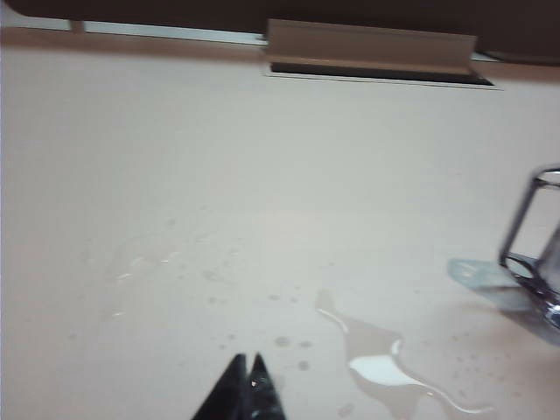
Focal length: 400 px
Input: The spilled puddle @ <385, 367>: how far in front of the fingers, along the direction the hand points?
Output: 9.5 centimeters
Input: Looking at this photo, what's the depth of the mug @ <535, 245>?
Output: 33.8 centimeters
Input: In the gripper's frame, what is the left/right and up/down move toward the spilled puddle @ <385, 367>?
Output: right 6.5 centimeters, down 11.4 centimeters
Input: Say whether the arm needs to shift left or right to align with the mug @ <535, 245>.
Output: right
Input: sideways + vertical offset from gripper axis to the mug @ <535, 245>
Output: right 21.7 centimeters, down 11.0 centimeters
